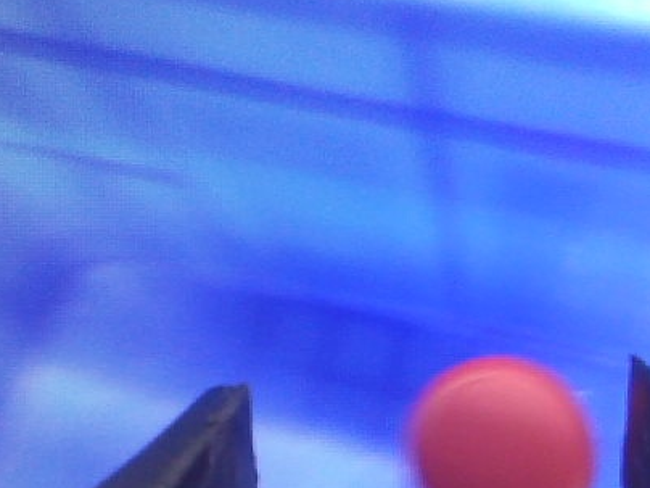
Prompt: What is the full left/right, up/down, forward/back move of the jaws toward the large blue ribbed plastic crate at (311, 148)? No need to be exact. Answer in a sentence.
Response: My fingers reach the large blue ribbed plastic crate at (311, 148) once I move 28 mm left, 25 mm up and 67 mm forward.

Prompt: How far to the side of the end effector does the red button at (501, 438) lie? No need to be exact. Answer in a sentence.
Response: To be in line with the red button at (501, 438), the fingertips should slide 14 mm right.

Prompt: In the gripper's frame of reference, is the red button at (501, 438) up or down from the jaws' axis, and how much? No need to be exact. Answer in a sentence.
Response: The gripper's vertical error to the red button at (501, 438), expressed in its own frame, is 36 mm down.

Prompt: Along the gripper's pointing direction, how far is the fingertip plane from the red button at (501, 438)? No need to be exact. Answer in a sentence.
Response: The fingertips would draw even with the red button at (501, 438) after a forward move of 49 mm.

